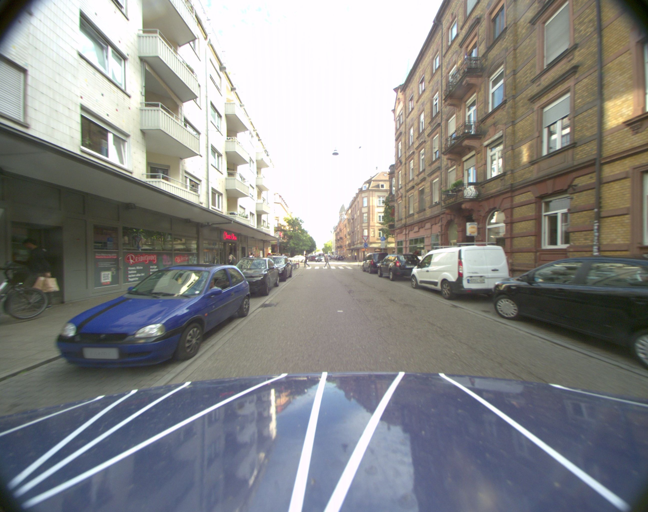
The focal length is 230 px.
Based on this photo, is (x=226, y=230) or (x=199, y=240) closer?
(x=199, y=240)

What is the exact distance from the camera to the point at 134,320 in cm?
331

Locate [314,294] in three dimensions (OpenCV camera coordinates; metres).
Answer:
(-0.48, 1.55, 9.81)

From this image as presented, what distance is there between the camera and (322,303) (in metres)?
8.02

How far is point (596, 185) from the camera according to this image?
24.2 feet

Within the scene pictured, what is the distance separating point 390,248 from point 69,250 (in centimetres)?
4759

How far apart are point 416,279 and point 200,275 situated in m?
8.44

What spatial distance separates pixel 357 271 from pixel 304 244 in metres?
34.4

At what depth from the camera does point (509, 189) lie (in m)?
10.6

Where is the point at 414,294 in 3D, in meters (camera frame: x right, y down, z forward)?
(3.79, 1.54, 9.71)

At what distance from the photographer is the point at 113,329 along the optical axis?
308cm

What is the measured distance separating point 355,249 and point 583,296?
54906mm

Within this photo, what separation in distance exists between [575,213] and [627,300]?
7.00 m

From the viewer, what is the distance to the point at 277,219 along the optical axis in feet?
199

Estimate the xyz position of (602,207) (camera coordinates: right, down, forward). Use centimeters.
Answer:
(884, -162, 726)

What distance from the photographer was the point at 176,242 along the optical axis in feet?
44.5

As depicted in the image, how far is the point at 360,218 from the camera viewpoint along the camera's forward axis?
50922mm

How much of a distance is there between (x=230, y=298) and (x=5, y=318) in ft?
14.5

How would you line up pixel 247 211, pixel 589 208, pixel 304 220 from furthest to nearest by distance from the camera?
pixel 304 220, pixel 247 211, pixel 589 208

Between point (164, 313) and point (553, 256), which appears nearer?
point (164, 313)

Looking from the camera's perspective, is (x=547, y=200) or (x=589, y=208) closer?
(x=589, y=208)

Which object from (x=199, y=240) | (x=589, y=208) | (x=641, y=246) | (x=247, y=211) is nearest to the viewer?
(x=641, y=246)

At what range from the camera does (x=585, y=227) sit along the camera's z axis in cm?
776
